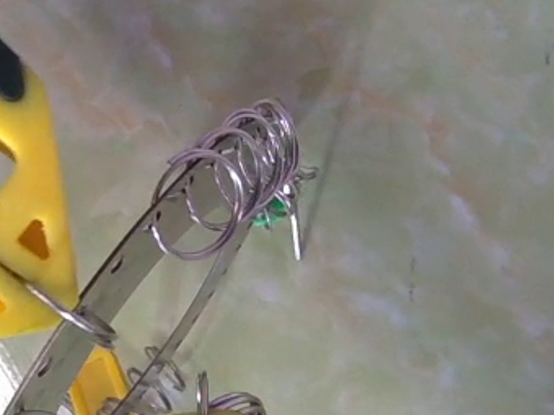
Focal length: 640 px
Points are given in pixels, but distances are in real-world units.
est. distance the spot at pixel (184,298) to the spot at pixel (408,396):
3.8 inches.
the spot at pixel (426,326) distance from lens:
10.4 inches.
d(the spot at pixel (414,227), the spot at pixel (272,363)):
3.2 inches.
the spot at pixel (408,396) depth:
10.1 inches.
